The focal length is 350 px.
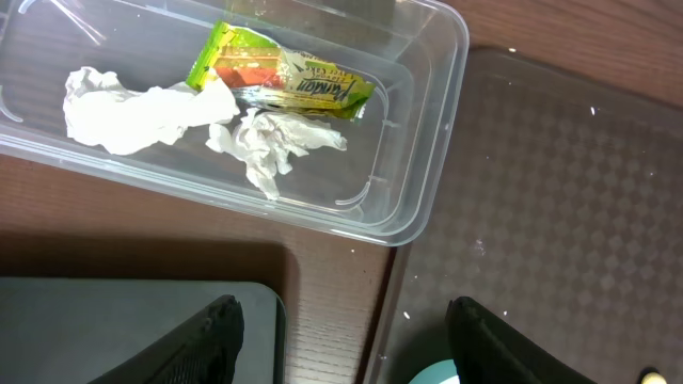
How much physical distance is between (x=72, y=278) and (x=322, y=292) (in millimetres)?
187

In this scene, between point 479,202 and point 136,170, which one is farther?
point 479,202

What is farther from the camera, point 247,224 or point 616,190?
point 616,190

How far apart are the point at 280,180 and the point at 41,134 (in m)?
0.180

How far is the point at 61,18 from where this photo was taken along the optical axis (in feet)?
0.851

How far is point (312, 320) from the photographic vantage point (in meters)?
0.273

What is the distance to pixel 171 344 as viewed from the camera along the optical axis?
6.6 centimetres

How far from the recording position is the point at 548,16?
0.305m

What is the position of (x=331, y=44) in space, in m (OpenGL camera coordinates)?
(-0.010, 0.117, -0.273)

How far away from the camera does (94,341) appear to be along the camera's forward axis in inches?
9.99

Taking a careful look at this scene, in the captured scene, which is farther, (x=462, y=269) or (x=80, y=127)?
(x=462, y=269)

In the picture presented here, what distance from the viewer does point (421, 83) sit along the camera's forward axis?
0.281 metres

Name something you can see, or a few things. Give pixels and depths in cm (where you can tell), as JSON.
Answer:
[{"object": "clear tub", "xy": [433, 127]}, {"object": "green-and-orange wrapper", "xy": [280, 78], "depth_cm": 25.8}]

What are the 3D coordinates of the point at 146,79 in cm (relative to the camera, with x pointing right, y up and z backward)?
(-15.2, 8.7, -26.4)

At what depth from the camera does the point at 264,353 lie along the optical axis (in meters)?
0.266

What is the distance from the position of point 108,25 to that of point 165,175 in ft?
0.407

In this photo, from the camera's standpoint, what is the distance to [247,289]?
0.267 meters

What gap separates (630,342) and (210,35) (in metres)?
0.430
